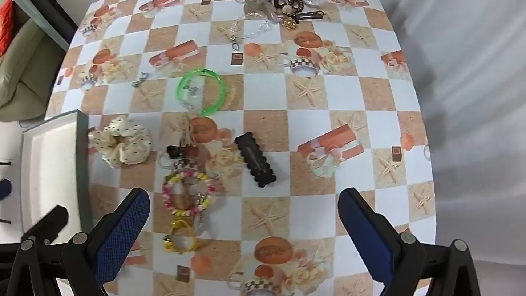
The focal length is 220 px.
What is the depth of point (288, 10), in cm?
38.4
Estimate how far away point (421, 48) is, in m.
0.446
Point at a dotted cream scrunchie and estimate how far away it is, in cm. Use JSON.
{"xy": [132, 150], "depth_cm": 30.2}
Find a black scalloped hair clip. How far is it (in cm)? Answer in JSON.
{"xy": [255, 161], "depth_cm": 30.2}
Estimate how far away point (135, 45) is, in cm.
38.3
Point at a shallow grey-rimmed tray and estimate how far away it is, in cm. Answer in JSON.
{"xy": [53, 148], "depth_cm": 31.4}
